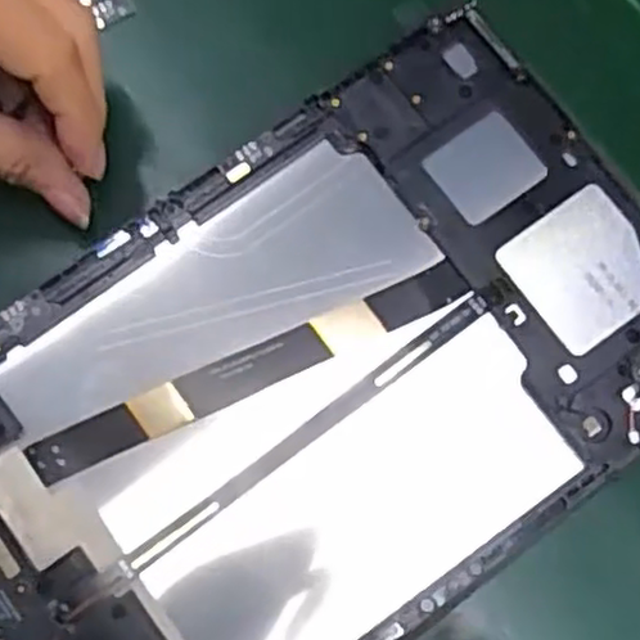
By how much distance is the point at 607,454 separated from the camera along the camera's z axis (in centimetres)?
25.7

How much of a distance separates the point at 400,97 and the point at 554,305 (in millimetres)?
84

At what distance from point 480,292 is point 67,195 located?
5.34 inches

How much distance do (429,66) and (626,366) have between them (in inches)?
4.53

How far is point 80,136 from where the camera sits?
0.878ft

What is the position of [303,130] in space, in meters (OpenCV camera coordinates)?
(-0.005, -0.059, 0.283)

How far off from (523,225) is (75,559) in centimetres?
17.3

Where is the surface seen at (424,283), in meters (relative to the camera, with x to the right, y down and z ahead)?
(0.033, -0.011, 0.274)

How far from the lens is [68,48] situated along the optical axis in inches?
9.98

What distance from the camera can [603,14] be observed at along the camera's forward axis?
33.0 centimetres

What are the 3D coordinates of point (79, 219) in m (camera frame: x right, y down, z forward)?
(-0.079, -0.032, 0.287)

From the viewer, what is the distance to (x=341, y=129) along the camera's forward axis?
283 millimetres

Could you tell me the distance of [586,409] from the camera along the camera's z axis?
26.3 centimetres

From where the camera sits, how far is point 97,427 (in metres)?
0.262

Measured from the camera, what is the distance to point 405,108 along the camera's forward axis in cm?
28.7

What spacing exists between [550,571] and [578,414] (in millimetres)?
57

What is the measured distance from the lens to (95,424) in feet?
0.860

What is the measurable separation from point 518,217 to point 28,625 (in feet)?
0.638
